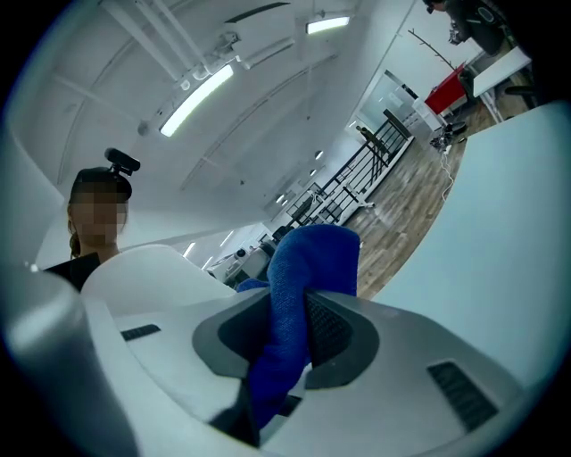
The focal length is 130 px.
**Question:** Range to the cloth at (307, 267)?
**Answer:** Depth: 10.4 cm.

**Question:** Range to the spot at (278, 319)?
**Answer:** Depth: 8.9 cm.

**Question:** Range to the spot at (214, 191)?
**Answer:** Depth: 385.4 cm.

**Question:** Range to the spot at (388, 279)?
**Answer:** Depth: 107.4 cm.

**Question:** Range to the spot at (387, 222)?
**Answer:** Depth: 178.5 cm.

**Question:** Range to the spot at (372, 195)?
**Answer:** Depth: 300.4 cm.

